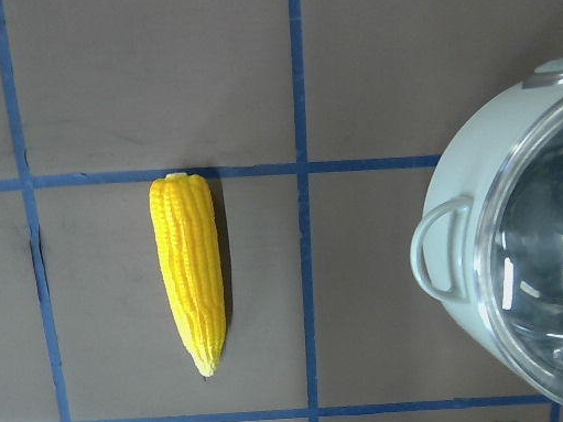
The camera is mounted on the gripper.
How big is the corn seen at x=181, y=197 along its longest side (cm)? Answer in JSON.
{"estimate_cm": 18.3}
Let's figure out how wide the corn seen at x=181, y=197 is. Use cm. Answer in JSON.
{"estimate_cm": 4.7}
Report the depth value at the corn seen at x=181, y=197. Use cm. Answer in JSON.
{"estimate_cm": 40.3}
